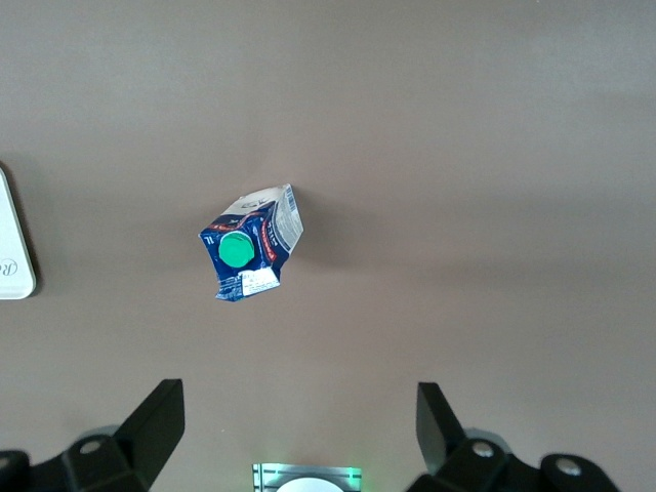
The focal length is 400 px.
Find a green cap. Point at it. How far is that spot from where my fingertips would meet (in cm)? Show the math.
Where the fingertips would meet: at (304, 392), depth: about 16.4 cm
Green cap: at (236, 248), depth: about 37.6 cm
Ahead = object depth - fingertip depth = 37.6 - 16.4 = 21.2 cm
Right of the fingertips: about -7.8 cm
Down from the fingertips: about -5.9 cm
Total distance = sqrt(ahead^2 + right^2 + down^2) = sqrt(21.2^2 + (-7.8)^2 + (-5.9)^2) = 23.3 cm
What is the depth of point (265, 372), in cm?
64.3
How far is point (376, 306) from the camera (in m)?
0.596
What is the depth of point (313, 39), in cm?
48.5
